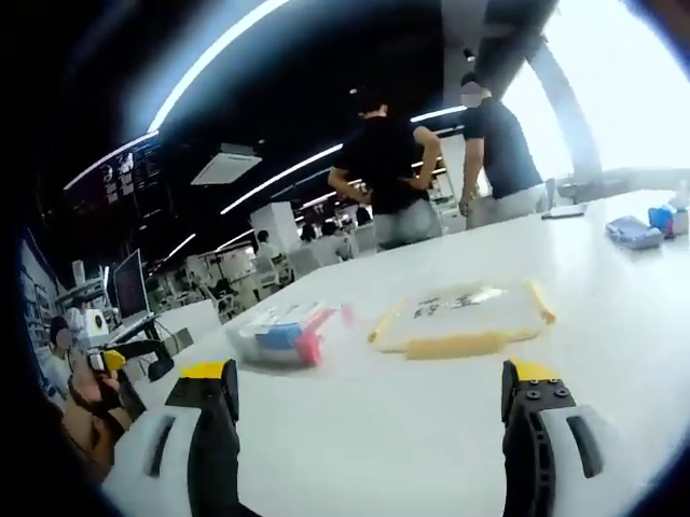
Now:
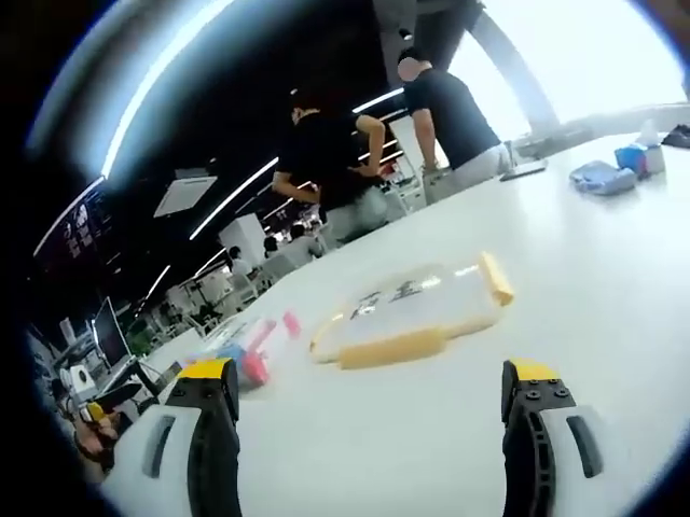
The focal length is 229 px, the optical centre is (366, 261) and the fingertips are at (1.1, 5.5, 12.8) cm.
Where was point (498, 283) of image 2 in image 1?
[544, 305]
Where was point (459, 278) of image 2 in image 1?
[510, 297]
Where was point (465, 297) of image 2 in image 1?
[517, 313]
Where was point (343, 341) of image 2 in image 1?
[406, 336]
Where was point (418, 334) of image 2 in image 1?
[481, 336]
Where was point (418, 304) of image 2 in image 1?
[477, 313]
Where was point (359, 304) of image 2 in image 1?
[420, 306]
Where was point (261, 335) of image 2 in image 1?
[318, 319]
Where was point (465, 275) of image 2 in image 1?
[514, 295]
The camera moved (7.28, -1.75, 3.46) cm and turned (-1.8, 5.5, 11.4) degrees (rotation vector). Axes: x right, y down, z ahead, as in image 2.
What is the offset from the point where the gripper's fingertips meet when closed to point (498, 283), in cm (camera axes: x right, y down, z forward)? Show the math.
In image 1: (544, 305)
Lens distortion: noticeable, but triangulation still works here
Without the rotation = (544, 305) rotated by (1.8, -5.5, -11.4) degrees = (515, 264)
Disparity in y = 264 - 283 = -19 px
Pixels from centre = 264 - 261 = 3 px
Depth = (focal length * move down - pixels from centre * move ahead) / disparity = (229 * (-1.75) - 3 * 3.46) / (-19) = (-400.75 - 10.38) / (-19) = -411.13 / (-19) = 21.6 cm
Right of the camera ~ 14.2 cm
Down from the camera ~ 2.4 cm
From the fingertips = (right, down, depth) - fingertips = (14.2, 2.4, 21.6) - (1.1, 5.5, 12.8) = (13.1, -3.1, 8.8) cm
Is that point where the fingertips would close? no
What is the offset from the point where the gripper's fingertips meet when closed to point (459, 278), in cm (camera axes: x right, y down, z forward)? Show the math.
In image 1: (510, 297)
Lens distortion: too large to triangulate
Estimated depth ~ 27.0 cm
Right of the camera ~ 11.7 cm
Down from the camera ~ 2.2 cm
From the fingertips = (right, down, depth) - fingertips = (11.7, 2.2, 27.0) - (1.1, 5.5, 12.8) = (10.6, -3.3, 14.2) cm
Is that point where the fingertips would close? no
